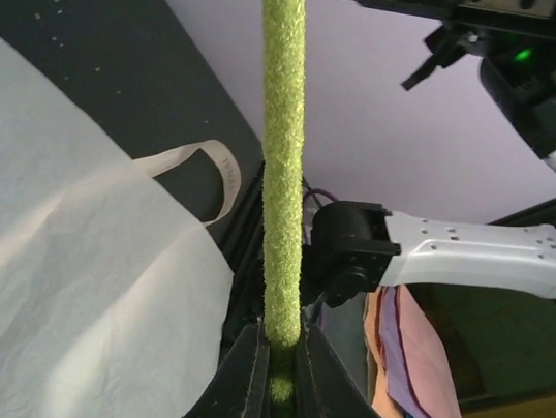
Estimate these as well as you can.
Where along the depth axis is pixel (391,327), counting from the camera (cm)? Round it.
74cm.
Say the depth of pixel (329,349). Give it in cm. Round it.
8cm.
How far from the camera would you say pixel (147,4) is (cm)? Round it.
51cm.
Distance, pixel (57,315) to pixel (391,327) (cm)? Round it.
62cm.
What's the camera depth reading for pixel (176,15) (cm)? Round it.
62cm.
